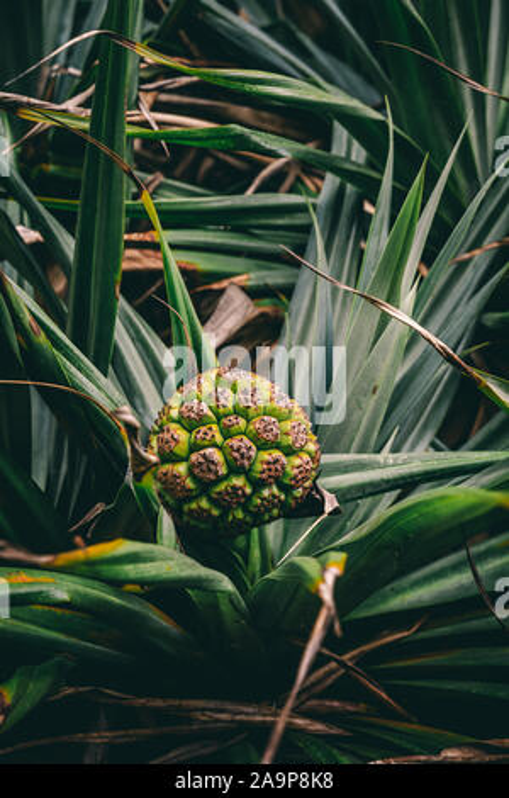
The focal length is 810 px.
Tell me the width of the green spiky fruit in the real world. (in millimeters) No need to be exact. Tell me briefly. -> The green spiky fruit: about 150 millimeters.
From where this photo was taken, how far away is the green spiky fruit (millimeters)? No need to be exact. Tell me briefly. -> The green spiky fruit sits about 699 millimeters away.
